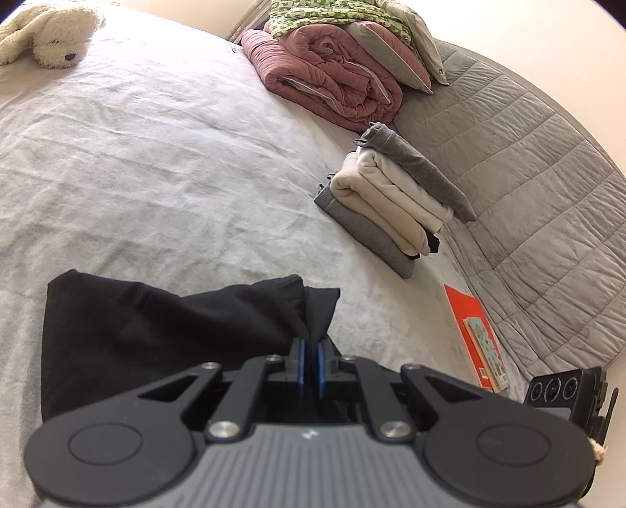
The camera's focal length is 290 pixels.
the spot at pixel [353, 80] depth value: 821 millimetres
distance from camera to the spot at pixel [439, 291]: 535 millimetres
depth of the spot at pixel [285, 122]: 612 millimetres
distance between the spot at pixel [285, 122] and the spot at pixel [439, 291]: 504 millimetres
Distance (the spot at pixel [353, 80], the spot at pixel [185, 61]): 552 millimetres
sensor-to-spot at pixel [339, 136] distance: 821 millimetres
the spot at pixel [200, 170] depth: 315 millimetres
the spot at pixel [260, 205] / the spot at pixel [200, 170] distance: 87 millimetres
